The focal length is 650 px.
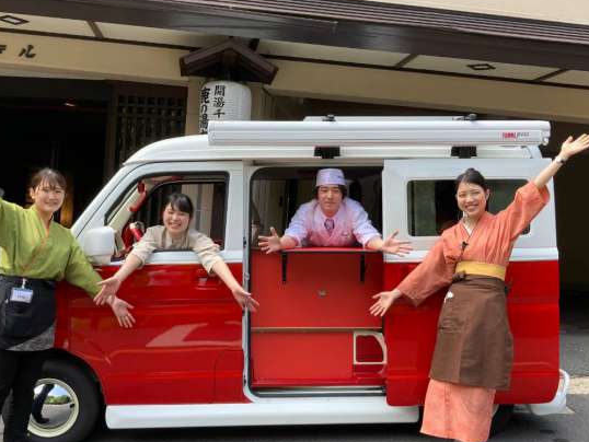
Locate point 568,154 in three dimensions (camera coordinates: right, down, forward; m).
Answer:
(1.61, -0.39, 3.89)

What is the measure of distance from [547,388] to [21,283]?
3408 millimetres

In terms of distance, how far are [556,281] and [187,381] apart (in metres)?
2.49

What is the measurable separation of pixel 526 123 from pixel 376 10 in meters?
3.83

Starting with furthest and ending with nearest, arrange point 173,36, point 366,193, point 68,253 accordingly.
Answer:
1. point 173,36
2. point 366,193
3. point 68,253

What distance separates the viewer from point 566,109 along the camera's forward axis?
8.74 metres

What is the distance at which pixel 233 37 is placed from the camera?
702 centimetres

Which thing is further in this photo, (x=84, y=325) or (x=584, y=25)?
(x=584, y=25)

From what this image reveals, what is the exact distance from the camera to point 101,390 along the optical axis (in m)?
4.30

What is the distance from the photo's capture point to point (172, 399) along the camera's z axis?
422 centimetres

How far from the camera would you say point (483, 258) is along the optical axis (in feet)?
13.3

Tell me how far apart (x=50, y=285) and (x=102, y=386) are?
769mm

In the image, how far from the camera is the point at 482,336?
3990 mm

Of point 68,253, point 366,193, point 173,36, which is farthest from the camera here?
point 173,36

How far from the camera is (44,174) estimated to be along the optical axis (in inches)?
153

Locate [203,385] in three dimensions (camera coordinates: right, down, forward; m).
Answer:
(-0.60, 1.08, 4.22)

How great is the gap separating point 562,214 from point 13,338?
513 inches

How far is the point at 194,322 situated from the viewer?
4.20 metres

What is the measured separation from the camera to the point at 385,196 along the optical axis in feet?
14.1

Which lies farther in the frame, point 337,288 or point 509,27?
point 509,27

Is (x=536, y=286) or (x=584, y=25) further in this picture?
(x=584, y=25)

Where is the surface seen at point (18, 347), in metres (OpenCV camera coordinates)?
(-1.61, 0.74, 3.74)

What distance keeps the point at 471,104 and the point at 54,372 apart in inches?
250
